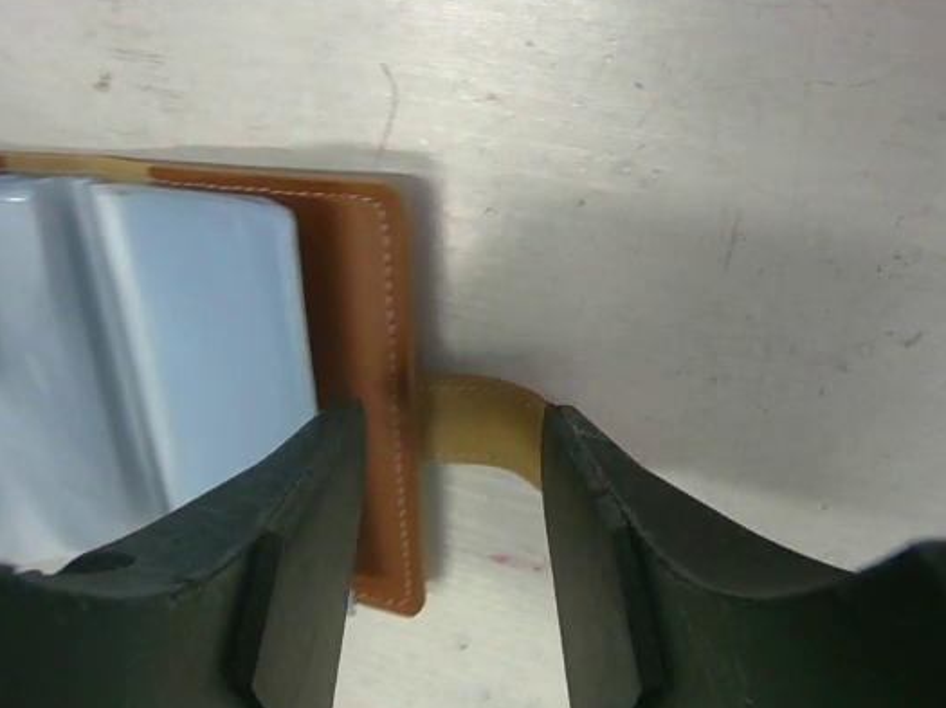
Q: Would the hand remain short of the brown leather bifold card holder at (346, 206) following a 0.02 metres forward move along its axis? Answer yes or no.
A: yes
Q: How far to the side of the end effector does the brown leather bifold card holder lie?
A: 0.020 metres to the left
